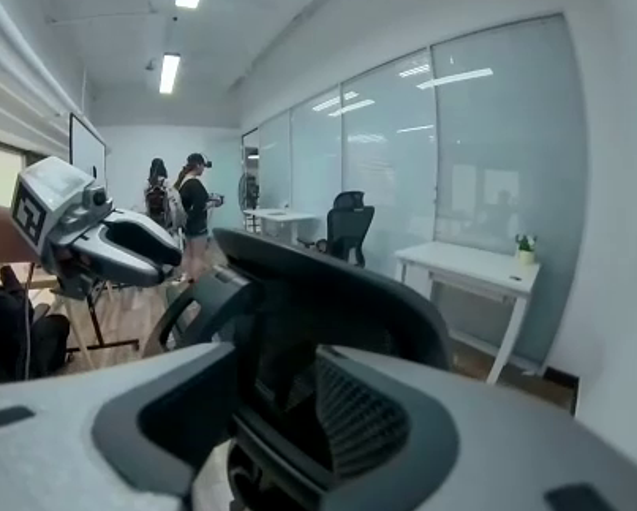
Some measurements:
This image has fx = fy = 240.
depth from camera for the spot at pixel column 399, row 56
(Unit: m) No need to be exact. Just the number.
1.7
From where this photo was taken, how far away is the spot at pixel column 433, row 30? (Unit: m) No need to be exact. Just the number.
1.4
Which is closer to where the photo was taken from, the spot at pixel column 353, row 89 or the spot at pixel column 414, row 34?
spot at pixel column 414, row 34
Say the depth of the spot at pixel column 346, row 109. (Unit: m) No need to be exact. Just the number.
2.3
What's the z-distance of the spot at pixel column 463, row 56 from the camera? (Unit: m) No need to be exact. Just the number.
1.3
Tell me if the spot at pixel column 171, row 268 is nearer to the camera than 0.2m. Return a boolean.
false
